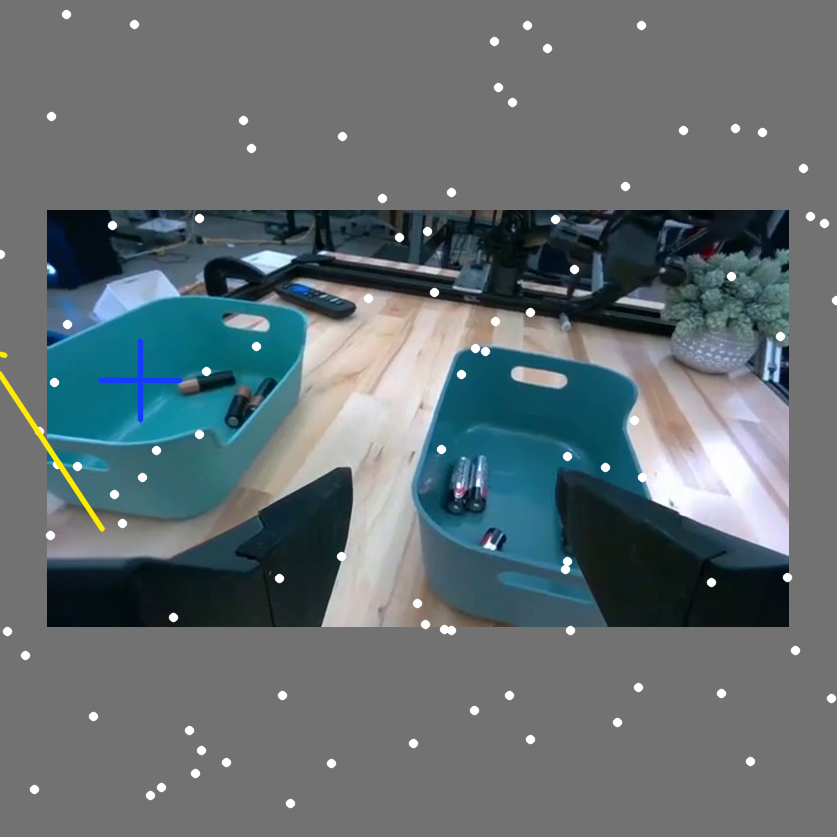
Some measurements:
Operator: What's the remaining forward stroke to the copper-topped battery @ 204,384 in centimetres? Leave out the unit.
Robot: 25.2
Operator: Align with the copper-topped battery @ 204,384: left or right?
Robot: left
